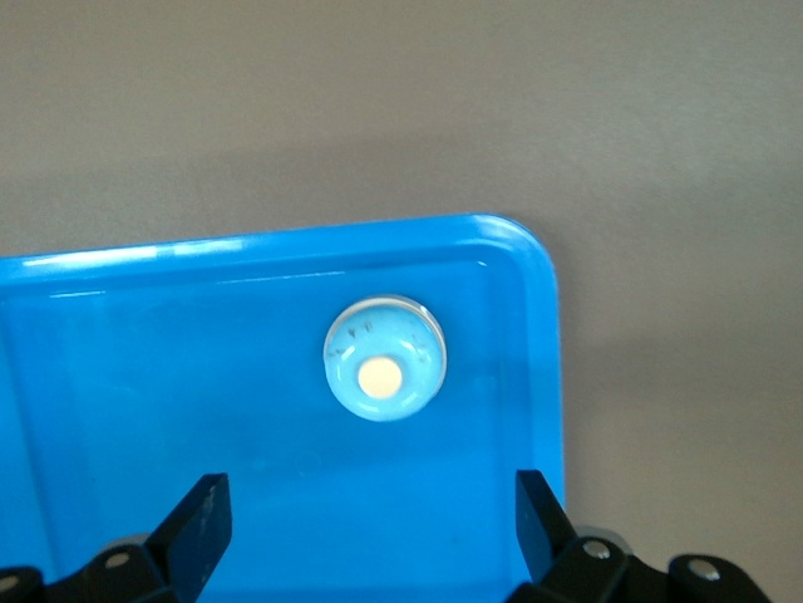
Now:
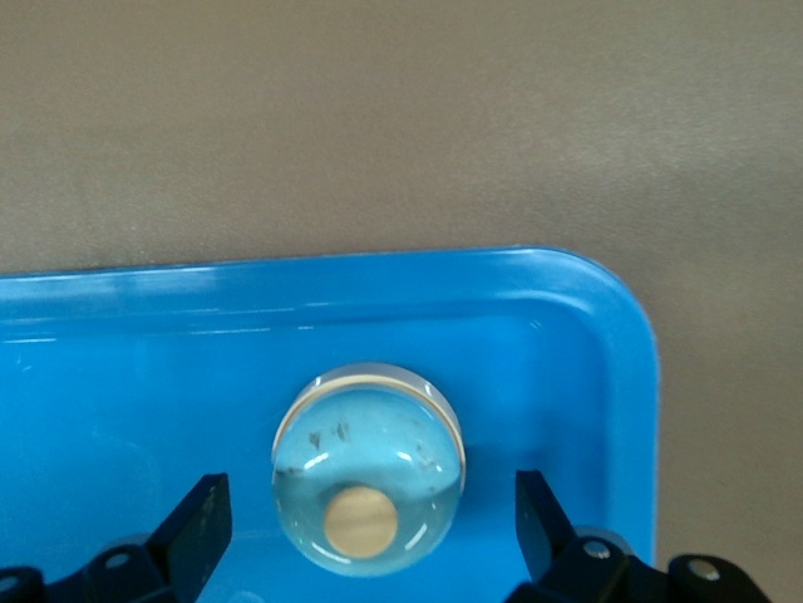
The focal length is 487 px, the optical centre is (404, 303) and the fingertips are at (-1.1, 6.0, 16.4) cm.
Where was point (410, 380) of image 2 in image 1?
[410, 302]
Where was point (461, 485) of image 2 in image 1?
[442, 374]
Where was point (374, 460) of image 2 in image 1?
[387, 342]
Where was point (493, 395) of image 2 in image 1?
[463, 316]
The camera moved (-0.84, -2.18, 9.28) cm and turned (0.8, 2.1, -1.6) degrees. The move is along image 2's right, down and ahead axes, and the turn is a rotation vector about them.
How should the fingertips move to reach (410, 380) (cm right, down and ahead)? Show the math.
Match in image 1: (410, 302)
Lens distortion: small
Corrected for the turn = (410, 302) rotated by (-0.8, -2.1, 1.6) degrees = (392, 309)
Shift in y = 309 - 380 = -71 px
Pixels from centre = 309 - 303 = 6 px
Depth = (focal length × move down - pixels from centre × move ahead) / shift = (487 × (-2.18) - 6 × 9.28) / (-71) = (-1061.66 - 55.68) / (-71) = -1117.34 / (-71) = 15.7 cm
Right of the camera = (x - centre x) × depth / focal length = (410 - 404) × 15.7 / 487 = 0.2 cm
Down from the camera = (y - centre y) × depth / focal length = (380 - 303) × 15.7 / 487 = 2.5 cm
From the fingertips = (right, down, depth) - fingertips = (0.2, 2.5, 15.7) - (-1.1, 6.0, 16.4) = (1.3, -3.5, -0.7) cm
Would the fingertips close on that exact spot? no
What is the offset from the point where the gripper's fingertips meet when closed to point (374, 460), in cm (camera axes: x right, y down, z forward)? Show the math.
Match in image 1: (387, 342)
Lens distortion: small
Corrected for the turn = (387, 342) rotated by (-0.8, -2.1, 1.6) degrees = (368, 348)
Shift in y = 348 - 460 = -112 px
Pixels from centre = 348 - 303 = 45 px
Depth = (focal length × move down - pixels from centre × move ahead) / shift = (487 × (-2.18) - 45 × 9.28) / (-112) = (-1061.66 - 417.6) / (-112) = -1479.26 / (-112) = 13.2 cm
Right of the camera = (x - centre x) × depth / focal length = (374 - 404) × 13.2 / 487 = -0.8 cm
Down from the camera = (y - centre y) × depth / focal length = (460 - 303) × 13.2 / 487 = 4.3 cm
From the fingertips = (right, down, depth) - fingertips = (-0.8, 4.3, 13.2) - (-1.1, 6.0, 16.4) = (0.3, -1.7, -3.2) cm
Would the fingertips close on that exact spot? no
